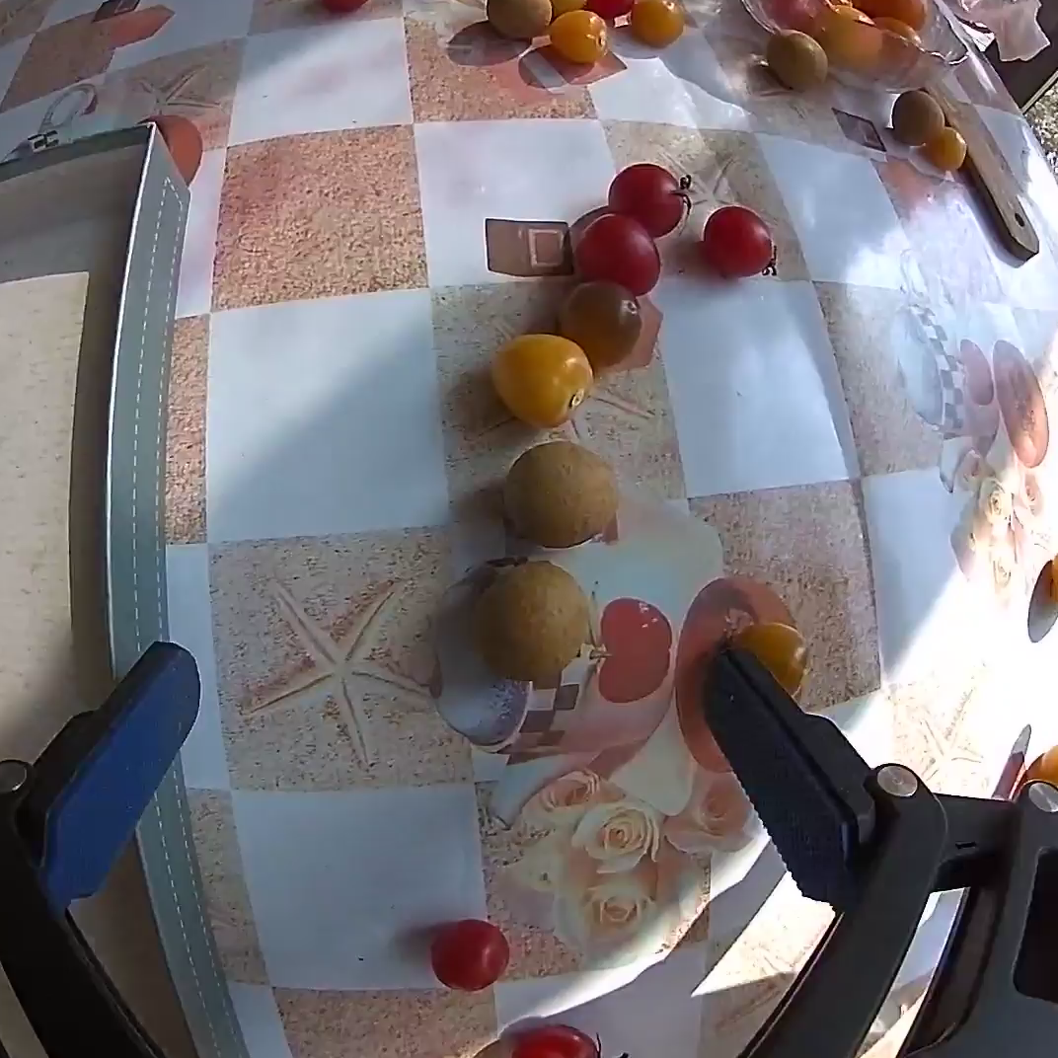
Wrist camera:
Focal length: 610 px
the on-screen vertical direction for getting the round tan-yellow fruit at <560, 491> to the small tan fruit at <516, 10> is up
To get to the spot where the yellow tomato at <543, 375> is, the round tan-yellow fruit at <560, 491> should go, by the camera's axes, 0 inches left, 1 inch up and 0 inches forward.
